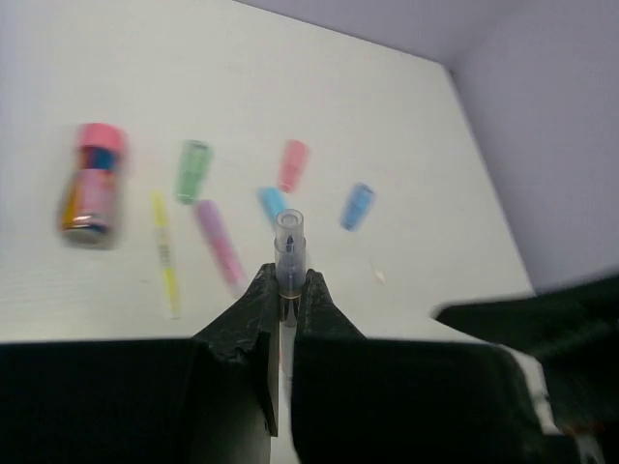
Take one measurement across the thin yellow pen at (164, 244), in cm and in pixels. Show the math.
True size ≈ 14.7 cm
Opposite edges: (156, 190), (175, 317)
Size in pixels = √((175 - 156)² + (317 - 190)²) = 128 px
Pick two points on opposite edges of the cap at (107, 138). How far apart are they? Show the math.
True size ≈ 4.8 cm
Opposite edges: (80, 132), (125, 142)
Size in pixels = √((125 - 80)² + (142 - 132)²) = 46 px
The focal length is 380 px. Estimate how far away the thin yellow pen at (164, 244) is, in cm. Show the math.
Distance from the camera = focal length × true size / size in pixels = 380 × 14.7 / 128 = 43.6 cm
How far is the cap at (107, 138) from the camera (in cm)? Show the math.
Distance from the camera = focal length × true size / size in pixels = 380 × 4.8 / 46 = 39.7 cm
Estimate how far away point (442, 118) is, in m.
0.795
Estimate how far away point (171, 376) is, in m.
0.034
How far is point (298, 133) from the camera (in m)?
0.577
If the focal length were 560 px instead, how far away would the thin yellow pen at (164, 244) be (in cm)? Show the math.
Distance from the camera = focal length × true size / size in pixels = 560 × 14.7 / 128 = 64.3 cm
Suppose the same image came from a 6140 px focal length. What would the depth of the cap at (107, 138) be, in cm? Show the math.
Distance from the camera = focal length × true size / size in pixels = 6140 × 4.8 / 46 = 640.7 cm
